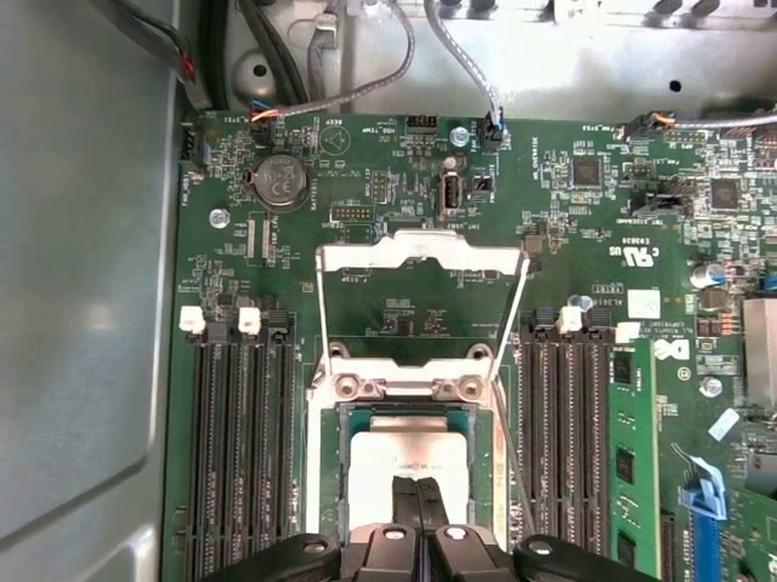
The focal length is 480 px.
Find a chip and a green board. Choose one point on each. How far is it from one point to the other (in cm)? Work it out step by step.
Chip: pixel (724, 188), depth ≈ 19.6 cm
Green board: pixel (562, 188), depth ≈ 19.4 cm
Offset in the image plane ≈ 6.8 cm
Depth offset = 19.6 - 19.4 = 0.2 cm
Distance = sqrt(offset in the image plane^2 + depth offset^2) = sqrt(6.8^2 + 0.2^2) = 6.8 cm
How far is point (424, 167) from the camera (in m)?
0.193
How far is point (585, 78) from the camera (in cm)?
21.4
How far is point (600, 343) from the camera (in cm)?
17.7
